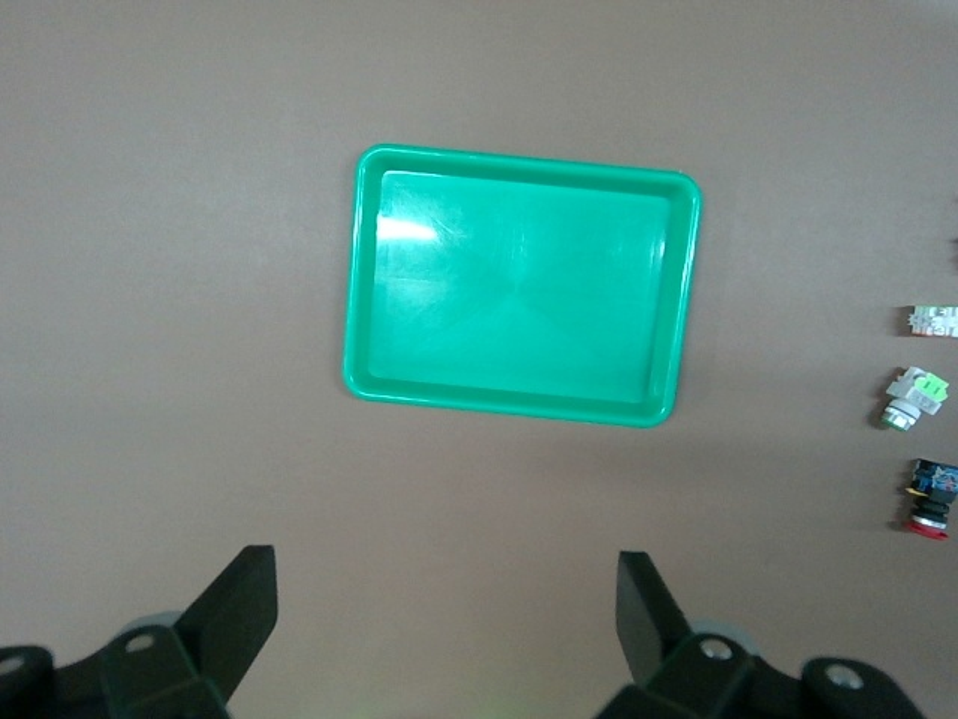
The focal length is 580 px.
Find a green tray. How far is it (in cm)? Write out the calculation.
Pixel: (520, 285)
Edge pixels: (352, 269), (687, 302)
Size in the image = sqrt((687 - 352)^2 + (302 - 269)^2) = 337 px
Actual size: about 33.5 cm
Depth = focal length * actual size / size in the image = 580 * 33.5 / 337 = 57.7 cm
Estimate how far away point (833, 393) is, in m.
0.610
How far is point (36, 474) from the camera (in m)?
0.632
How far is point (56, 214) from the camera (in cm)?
59.2
